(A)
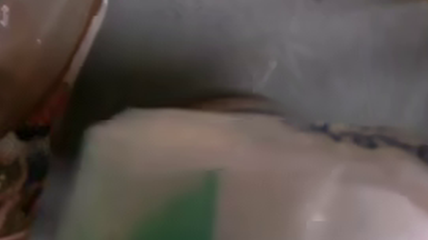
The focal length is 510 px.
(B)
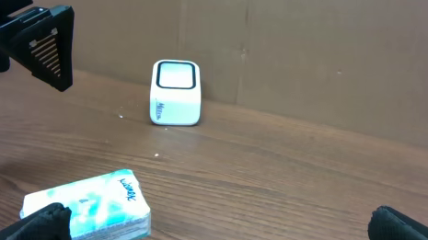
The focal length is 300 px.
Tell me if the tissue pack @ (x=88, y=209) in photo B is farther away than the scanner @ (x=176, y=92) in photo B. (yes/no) no
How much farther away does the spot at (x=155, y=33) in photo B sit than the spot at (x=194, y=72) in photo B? My estimate is 0.090 m.
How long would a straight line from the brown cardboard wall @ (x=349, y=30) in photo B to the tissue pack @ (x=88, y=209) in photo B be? ~0.508 m
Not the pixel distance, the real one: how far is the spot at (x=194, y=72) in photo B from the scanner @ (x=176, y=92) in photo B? I'd say 0.068 m.
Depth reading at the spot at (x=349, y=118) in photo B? Its depth is about 0.581 m.
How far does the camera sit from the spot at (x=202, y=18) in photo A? About 0.134 m.
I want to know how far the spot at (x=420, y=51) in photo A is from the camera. Approximately 0.143 m.
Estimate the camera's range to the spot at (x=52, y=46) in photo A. Roughly 0.104 m.
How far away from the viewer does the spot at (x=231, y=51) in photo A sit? About 0.136 m.
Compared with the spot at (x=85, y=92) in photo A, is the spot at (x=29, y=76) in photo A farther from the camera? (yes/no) no
